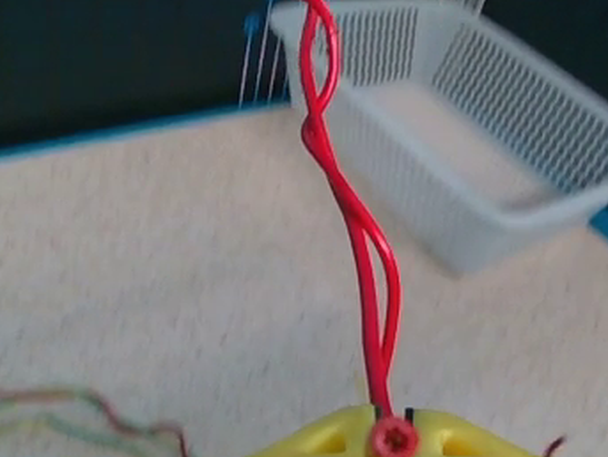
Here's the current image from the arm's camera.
larger camera distance point (23, 2) or point (55, 402): point (23, 2)
range to point (435, 103) (inches): 31.7
point (163, 131) depth (inches): 26.4
further back: point (204, 378) or point (192, 114): point (192, 114)
est. distance point (204, 378) to point (192, 114) (inches): 13.0
